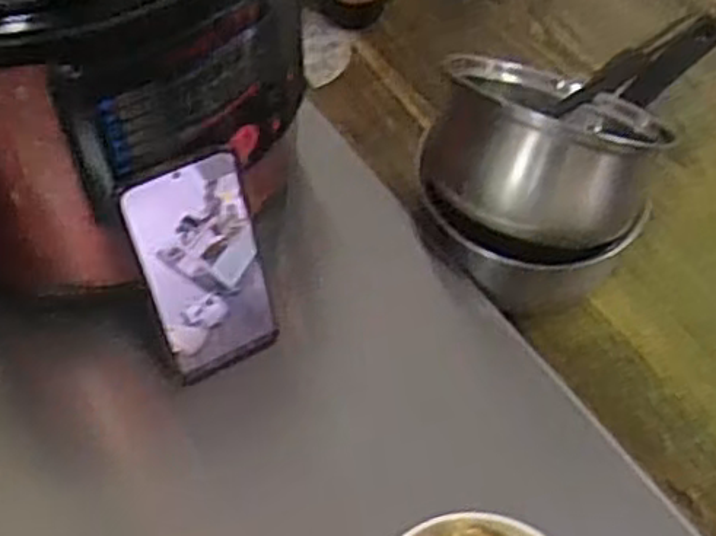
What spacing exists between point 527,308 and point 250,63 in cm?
31.2

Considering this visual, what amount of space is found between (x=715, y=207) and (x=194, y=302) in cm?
49.4

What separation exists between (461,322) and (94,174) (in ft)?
0.932

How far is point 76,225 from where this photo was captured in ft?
2.154

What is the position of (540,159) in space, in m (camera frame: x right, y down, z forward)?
(0.127, -0.076, 0.655)

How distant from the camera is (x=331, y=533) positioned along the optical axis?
64.6 cm

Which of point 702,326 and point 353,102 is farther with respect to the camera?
point 353,102

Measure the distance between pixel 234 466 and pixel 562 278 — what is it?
0.964ft

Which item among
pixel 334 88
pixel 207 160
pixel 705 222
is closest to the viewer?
pixel 207 160

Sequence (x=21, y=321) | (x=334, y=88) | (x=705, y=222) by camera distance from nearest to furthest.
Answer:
(x=21, y=321) < (x=705, y=222) < (x=334, y=88)

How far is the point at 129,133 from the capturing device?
1.700 ft

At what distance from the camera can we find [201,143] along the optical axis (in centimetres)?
54.8

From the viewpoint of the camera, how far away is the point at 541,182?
2.164ft

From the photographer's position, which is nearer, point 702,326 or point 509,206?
point 509,206

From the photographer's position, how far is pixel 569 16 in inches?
38.40

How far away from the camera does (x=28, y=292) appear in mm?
697

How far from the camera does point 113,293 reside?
2.344 feet

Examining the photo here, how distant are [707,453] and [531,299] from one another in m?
0.174

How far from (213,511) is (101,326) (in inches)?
6.69

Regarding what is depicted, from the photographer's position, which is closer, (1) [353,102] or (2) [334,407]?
(2) [334,407]

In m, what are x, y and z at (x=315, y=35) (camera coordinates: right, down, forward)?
(-0.042, -0.229, 0.933)

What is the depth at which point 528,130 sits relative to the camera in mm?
651

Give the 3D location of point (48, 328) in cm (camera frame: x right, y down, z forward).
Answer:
(-24.1, 4.7, 74.4)
